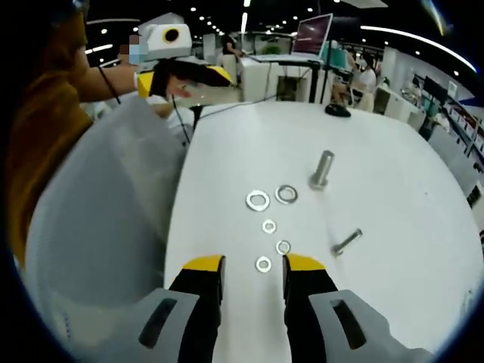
Does the small washer at [255, 193] measure wider than 7cm across? Answer: No
Estimate the camera's range to the small washer at [255, 193]. Use centimeters. Digits only. Answer: 24.0
